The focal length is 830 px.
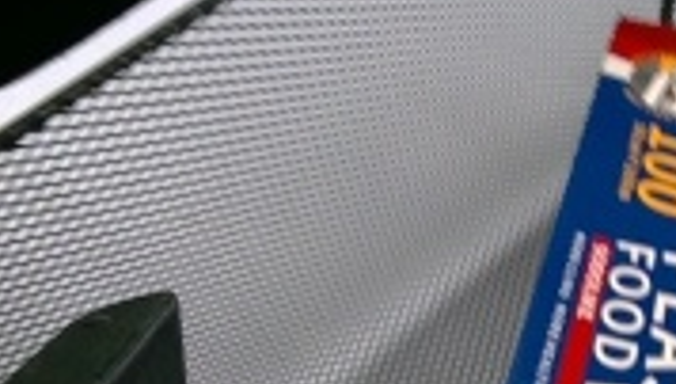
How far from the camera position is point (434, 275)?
0.32m

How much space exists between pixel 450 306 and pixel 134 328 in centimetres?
22.8

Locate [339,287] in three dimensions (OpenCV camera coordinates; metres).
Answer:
(0.001, 0.036, 0.310)

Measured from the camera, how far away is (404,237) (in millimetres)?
312

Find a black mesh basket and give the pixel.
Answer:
(351, 203)

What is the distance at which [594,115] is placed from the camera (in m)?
0.24

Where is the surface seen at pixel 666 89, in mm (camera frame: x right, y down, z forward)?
(100, -32, 247)

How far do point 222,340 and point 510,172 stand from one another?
129mm

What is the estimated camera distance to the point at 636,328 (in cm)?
18.0

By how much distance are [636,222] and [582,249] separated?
0.058ft

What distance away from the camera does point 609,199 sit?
212 mm

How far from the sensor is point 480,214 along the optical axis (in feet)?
1.08

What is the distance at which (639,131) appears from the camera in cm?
23.3

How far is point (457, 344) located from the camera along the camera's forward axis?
0.963 ft

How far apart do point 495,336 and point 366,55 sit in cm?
11.8
